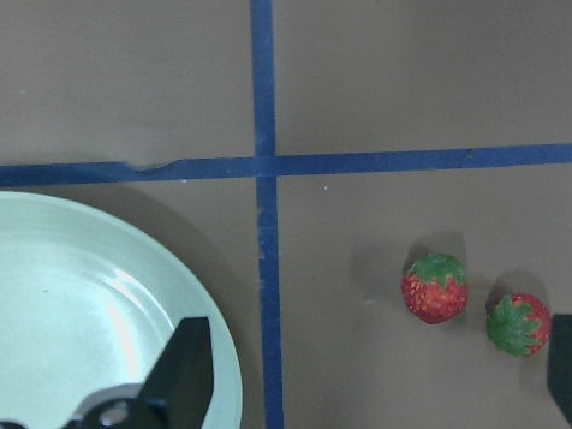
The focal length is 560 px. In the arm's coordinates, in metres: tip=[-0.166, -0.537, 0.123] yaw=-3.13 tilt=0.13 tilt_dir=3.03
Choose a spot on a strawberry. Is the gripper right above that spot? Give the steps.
Strawberry: at (434, 287)
Spot straight below the gripper: (335, 220)
Gap right in the picture ≈ 0.043 m
Gap up in the picture ≈ -0.027 m
Picture right, in the arm's axes = (cos(yaw), sin(yaw)) = (cos(-3.13), sin(-3.13)) = (-1.000, -0.012)
Picture up, in the arm's axes = (-sin(yaw), cos(yaw)) = (0.012, -1.000)
Move = gap right · picture right + gap up · picture up = 0.043 · (-1.000, -0.012) + (-0.027) · (0.012, -1.000) = (-0.043, 0.026) m
Goal = tip + move = (-0.166, -0.537) + (-0.043, 0.026) = (-0.209, -0.511) m
Length of the move = √((-0.043)² + 0.026²) = 0.050 m
Lined up (within 0.02 m)? 0.050 ≥ 0.02, so no
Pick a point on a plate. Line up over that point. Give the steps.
Plate: at (66, 302)
Spot straight below the gripper: (335, 220)
Gap right in the picture ≈ -0.129 m
Gap up in the picture ≈ -0.033 m
Picture right, in the arm's axes = (cos(yaw), sin(yaw)) = (cos(-3.13), sin(-3.13)) = (-1.000, -0.012)
Picture up, in the arm's axes = (-sin(yaw), cos(yaw)) = (0.012, -1.000)
Move = gap right · picture right + gap up · picture up = -0.129 · (-1.000, -0.012) + (-0.033) · (0.012, -1.000) = (0.129, 0.035) m
Goal = tip + move = (-0.166, -0.537) + (0.129, 0.035) = (-0.037, -0.502) m
Length of the move = √(0.129² + 0.035²) = 0.134 m
Already lined up (within 0.02 m)? 0.134 ≥ 0.02, so no
